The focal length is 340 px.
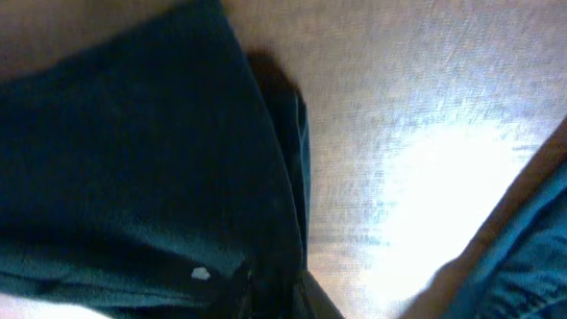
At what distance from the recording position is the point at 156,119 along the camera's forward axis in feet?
0.583

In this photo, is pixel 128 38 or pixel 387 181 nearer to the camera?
pixel 128 38

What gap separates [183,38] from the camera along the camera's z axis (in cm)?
15.8

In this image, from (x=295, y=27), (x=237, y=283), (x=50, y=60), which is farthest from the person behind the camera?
(x=50, y=60)

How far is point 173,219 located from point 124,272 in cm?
5.7

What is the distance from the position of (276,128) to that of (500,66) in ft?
0.344

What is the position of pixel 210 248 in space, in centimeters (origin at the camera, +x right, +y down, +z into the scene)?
(-4.4, 5.3, 20.0)

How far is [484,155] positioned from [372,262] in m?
0.094

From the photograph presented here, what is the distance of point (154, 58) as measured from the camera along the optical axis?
164mm

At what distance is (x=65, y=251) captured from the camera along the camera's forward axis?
213 mm

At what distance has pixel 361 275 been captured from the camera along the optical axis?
228 mm

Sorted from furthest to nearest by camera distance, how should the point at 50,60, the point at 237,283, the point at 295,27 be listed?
the point at 50,60, the point at 295,27, the point at 237,283

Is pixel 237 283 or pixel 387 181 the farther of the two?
pixel 387 181

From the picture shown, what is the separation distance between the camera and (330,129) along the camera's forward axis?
176 millimetres

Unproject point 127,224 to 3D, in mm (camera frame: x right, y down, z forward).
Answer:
(-95, 40, 201)

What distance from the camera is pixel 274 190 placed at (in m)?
0.182

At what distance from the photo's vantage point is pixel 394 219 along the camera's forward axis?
201mm

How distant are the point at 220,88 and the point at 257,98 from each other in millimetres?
19

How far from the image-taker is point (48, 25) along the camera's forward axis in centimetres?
16.4

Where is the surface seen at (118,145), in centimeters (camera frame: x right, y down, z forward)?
(-9.3, -0.8, 18.6)

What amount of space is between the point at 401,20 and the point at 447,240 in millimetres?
131

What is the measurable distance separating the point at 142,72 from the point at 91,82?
31 mm
